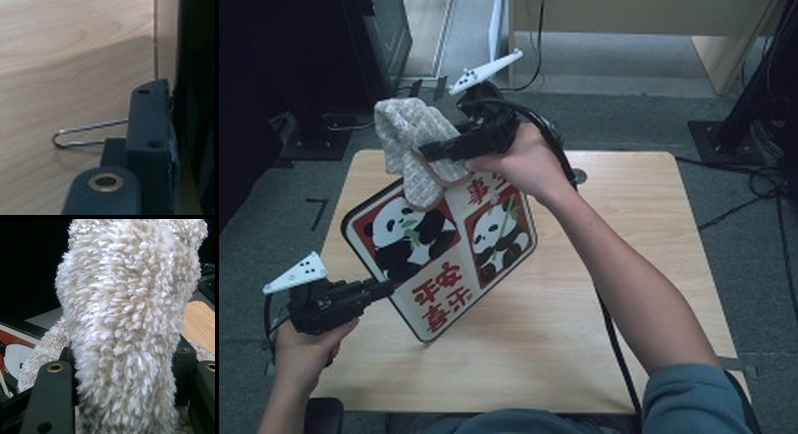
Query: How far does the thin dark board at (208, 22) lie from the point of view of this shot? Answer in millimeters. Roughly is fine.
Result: 77
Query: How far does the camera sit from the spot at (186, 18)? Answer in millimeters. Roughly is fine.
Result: 79
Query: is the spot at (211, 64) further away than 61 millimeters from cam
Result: yes
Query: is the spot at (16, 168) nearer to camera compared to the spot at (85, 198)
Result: no
